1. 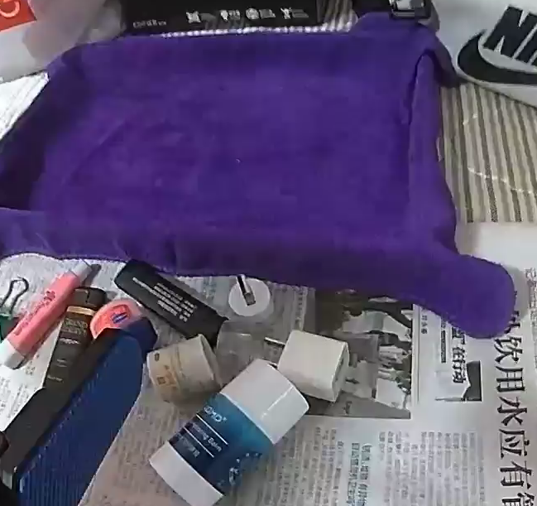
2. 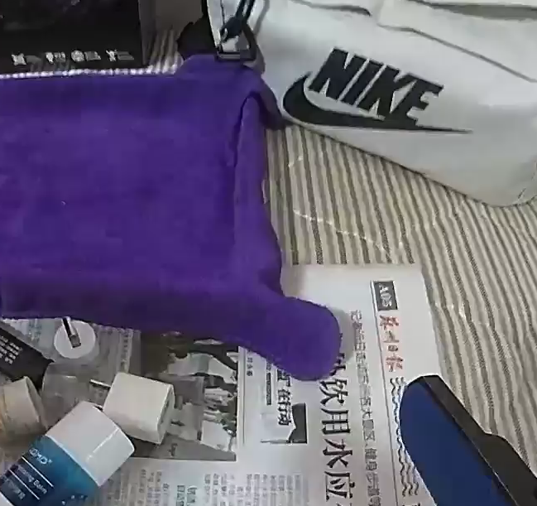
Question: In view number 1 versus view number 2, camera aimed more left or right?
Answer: Left

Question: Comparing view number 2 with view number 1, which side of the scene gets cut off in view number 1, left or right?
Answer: Right

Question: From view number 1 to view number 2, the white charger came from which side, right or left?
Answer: Right

